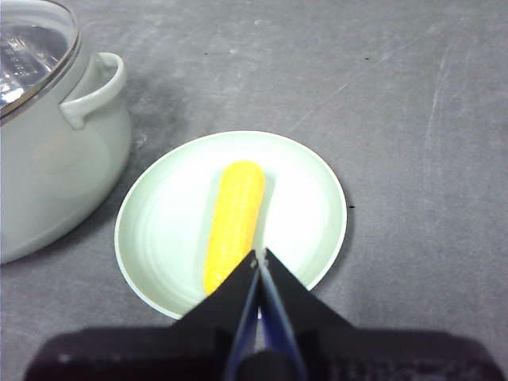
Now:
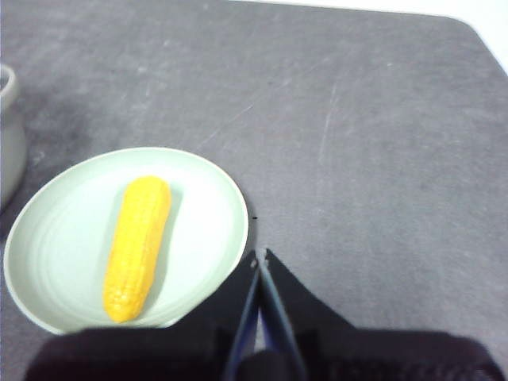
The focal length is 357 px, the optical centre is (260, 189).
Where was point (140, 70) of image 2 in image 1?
[231, 51]
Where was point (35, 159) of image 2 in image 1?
[138, 141]
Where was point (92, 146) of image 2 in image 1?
[189, 129]
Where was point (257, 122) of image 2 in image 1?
[353, 102]
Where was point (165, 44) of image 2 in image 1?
[256, 23]
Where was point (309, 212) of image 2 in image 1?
[415, 203]
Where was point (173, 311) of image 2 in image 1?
hidden
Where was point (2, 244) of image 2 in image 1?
[113, 222]
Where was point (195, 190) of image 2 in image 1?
[288, 176]
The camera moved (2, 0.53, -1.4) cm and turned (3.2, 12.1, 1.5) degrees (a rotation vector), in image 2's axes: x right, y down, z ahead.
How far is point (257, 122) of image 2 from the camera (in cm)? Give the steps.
Same point in image 1: (353, 102)
Lens distortion: small
Without the rotation = (353, 102) rotated by (-3.2, -12.1, -1.5) degrees = (273, 124)
Shift in x = 273 - 257 = 16 px
Pixels from centre = 273 - 260 = 13 px
Depth = (focal length * move right - pixels from centre * move ahead) / shift = (357 * 2 - 13 * (-1.4)) / 16 = (714 - (-18.2)) / 16 = 732.2 / 16 = 45.8 cm
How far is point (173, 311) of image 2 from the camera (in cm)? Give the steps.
Same point in image 1: hidden, so can't triangulate
Depth by eye: about 28.3 cm
